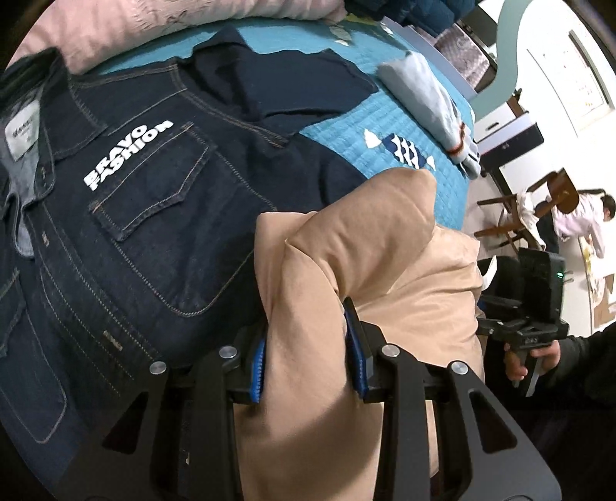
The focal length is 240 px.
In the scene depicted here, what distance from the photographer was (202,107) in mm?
187

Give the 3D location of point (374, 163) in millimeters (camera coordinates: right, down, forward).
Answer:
(84, -108, 279)

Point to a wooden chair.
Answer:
(564, 192)

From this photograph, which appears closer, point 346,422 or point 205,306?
point 346,422

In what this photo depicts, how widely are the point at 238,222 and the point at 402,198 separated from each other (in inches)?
4.93

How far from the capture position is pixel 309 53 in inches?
12.12

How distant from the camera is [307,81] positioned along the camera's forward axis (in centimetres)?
26.0

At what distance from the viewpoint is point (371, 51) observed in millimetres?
442

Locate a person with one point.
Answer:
(581, 219)

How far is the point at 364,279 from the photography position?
10.5 centimetres

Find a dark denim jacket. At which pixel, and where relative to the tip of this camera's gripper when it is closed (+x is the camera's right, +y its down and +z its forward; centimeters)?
[161, 215], offset (-11.1, -5.9, 2.2)

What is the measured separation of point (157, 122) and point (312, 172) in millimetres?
162

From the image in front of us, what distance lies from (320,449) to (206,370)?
0.049 metres

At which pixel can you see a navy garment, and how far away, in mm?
[277,84], 217 mm

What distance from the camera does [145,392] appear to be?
4.7 centimetres

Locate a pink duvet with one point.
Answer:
(153, 23)

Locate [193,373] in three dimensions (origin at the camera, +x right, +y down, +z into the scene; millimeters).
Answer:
(-37, 40, 62)

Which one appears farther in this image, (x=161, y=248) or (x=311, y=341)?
(x=161, y=248)

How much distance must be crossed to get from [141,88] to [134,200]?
0.498ft

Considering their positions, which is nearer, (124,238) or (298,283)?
(298,283)

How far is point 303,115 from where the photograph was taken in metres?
0.227

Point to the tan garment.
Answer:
[346, 246]

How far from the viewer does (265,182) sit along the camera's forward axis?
19.6 cm
